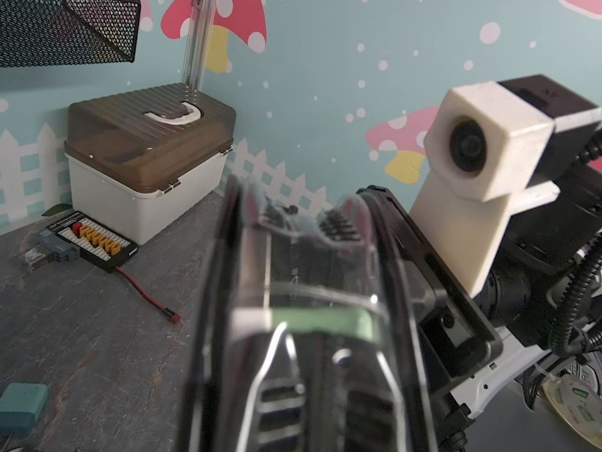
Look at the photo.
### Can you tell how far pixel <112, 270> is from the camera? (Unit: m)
roughly 0.578 meters

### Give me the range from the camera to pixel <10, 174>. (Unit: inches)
roughly 22.1 inches

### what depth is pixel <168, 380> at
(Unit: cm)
roughly 48.6 centimeters

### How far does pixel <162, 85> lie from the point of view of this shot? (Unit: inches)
roughly 29.7 inches

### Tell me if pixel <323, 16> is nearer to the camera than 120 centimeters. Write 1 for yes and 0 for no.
1

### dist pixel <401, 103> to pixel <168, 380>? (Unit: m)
roughly 0.613 meters

